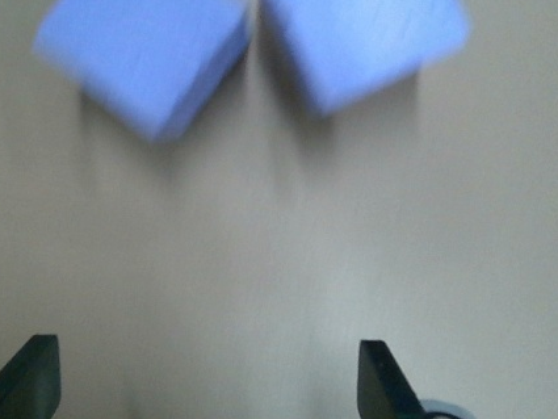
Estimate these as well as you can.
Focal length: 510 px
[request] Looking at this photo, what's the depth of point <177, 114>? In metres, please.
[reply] Close to 0.204 metres.
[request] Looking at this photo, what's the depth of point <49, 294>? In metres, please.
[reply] Close to 0.259 metres.
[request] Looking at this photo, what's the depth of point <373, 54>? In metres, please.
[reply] Close to 0.187 metres.
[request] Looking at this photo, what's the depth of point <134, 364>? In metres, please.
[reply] Close to 0.267 metres.
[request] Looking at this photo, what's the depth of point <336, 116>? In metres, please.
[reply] Close to 0.249 metres.
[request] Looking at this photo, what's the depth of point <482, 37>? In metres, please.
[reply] Close to 0.245 metres.
